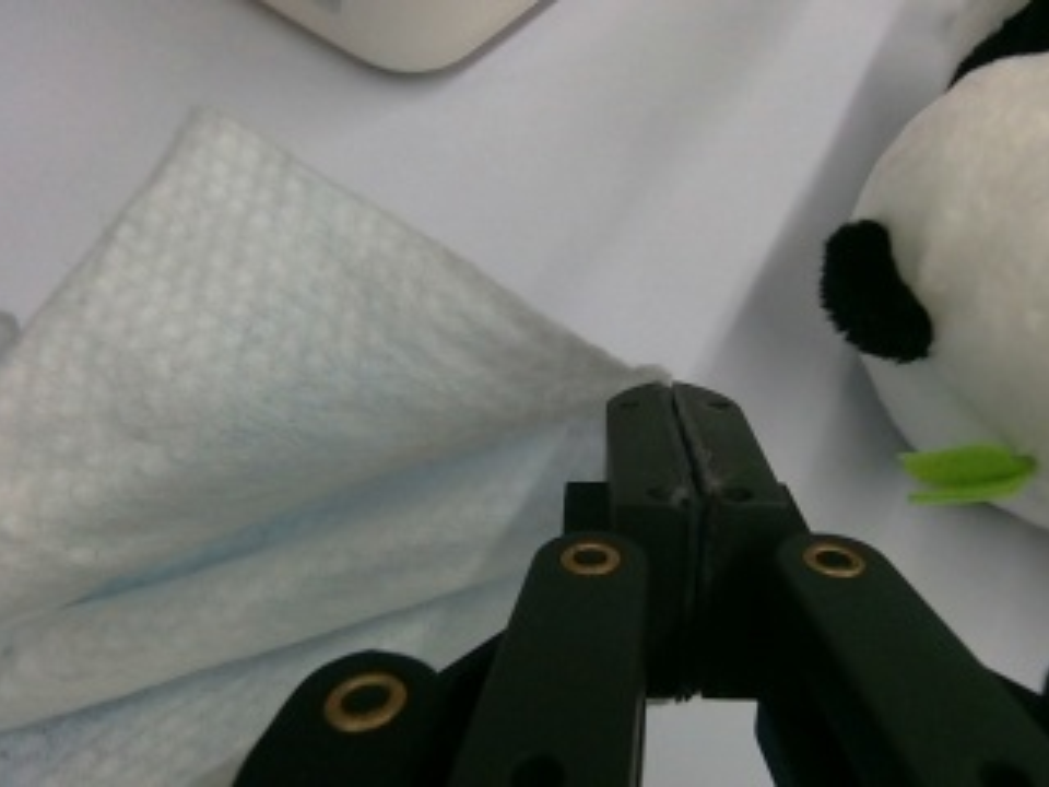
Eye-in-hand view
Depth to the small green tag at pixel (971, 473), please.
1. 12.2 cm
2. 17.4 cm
2
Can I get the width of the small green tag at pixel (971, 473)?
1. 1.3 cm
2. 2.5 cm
1
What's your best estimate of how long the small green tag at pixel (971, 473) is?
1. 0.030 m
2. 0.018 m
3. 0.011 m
1
